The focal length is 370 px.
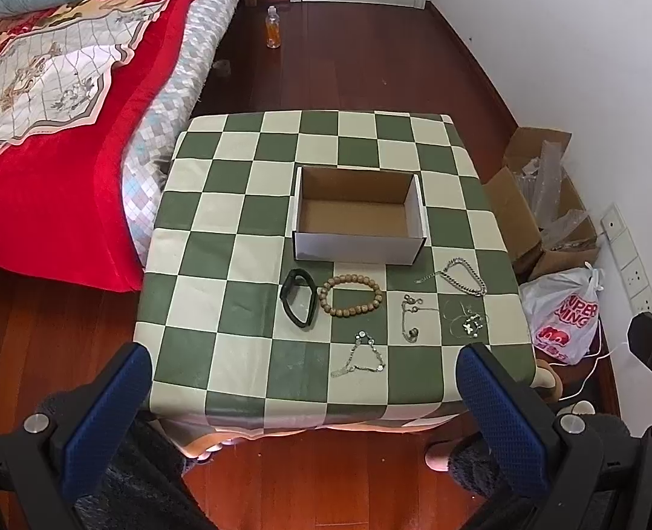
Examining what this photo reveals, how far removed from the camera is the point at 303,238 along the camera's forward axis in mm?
491

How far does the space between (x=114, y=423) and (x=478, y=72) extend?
6.476 feet

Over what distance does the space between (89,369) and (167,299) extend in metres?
0.585

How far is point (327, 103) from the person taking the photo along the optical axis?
4.680ft

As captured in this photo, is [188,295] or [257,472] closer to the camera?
[188,295]

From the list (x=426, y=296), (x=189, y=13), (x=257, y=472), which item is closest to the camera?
(x=426, y=296)

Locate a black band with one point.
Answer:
[299, 298]

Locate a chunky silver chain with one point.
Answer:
(464, 277)

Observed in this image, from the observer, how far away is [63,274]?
725mm

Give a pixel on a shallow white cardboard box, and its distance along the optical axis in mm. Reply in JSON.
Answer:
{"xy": [358, 218], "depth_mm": 580}

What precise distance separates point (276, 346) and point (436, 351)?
0.698ft

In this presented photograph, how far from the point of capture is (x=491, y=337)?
490 mm

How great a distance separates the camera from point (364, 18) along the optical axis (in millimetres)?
1919

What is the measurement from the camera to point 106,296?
94.3 cm

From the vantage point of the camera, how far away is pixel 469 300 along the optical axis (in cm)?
51.8

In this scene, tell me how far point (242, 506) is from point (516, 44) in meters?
1.827

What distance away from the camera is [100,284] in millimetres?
741

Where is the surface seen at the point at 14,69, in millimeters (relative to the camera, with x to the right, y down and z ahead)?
(-1080, -662, 809)

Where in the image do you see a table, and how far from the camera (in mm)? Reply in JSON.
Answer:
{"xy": [239, 371], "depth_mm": 451}

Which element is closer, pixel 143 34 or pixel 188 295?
pixel 188 295

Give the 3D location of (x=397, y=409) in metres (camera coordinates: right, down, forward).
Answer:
(0.093, 0.185, 0.447)

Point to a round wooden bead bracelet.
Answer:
[351, 295]
